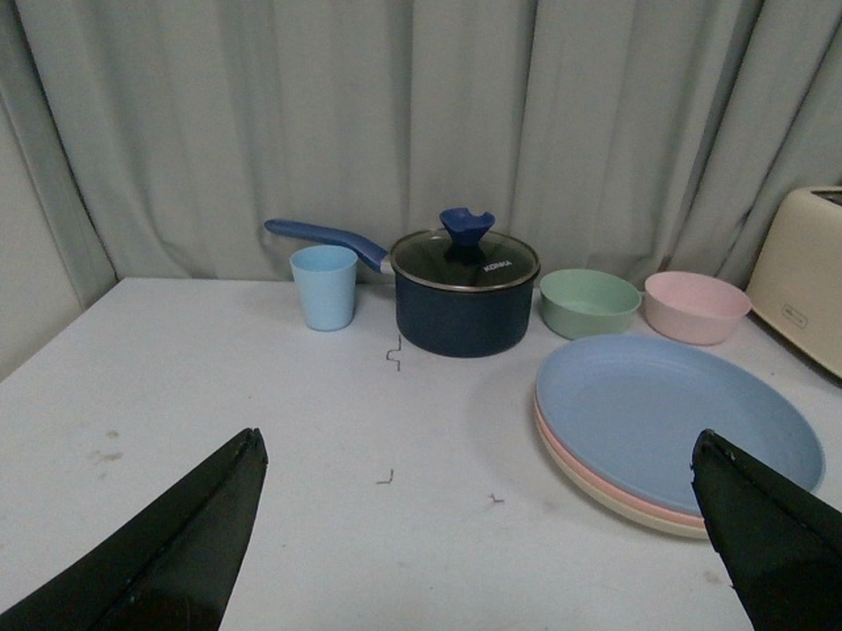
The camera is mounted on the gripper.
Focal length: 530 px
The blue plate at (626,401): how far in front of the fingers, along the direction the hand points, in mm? Looks like 319 millimeters.
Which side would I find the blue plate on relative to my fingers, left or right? The blue plate? right.
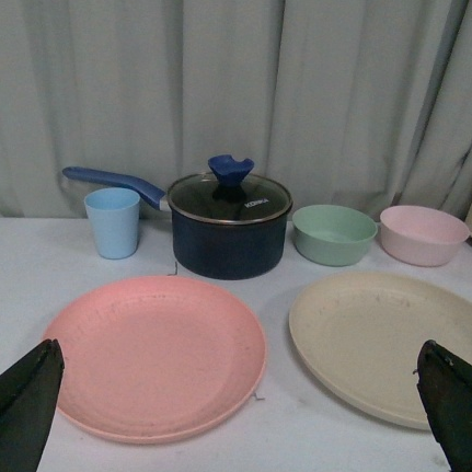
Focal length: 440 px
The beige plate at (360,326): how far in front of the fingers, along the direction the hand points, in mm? Looks like 304 millimeters.
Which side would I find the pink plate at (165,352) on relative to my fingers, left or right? The pink plate at (165,352)? left.
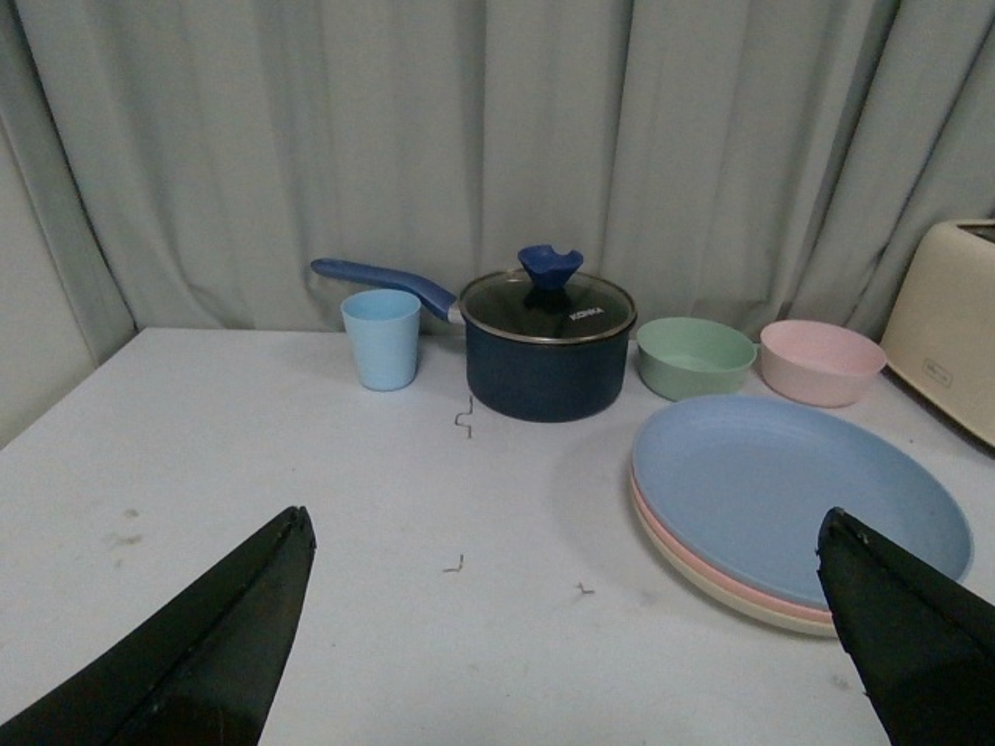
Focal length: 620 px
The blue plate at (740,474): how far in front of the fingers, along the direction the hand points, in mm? Looks like 318 millimeters.
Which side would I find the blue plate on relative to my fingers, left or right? The blue plate? right.
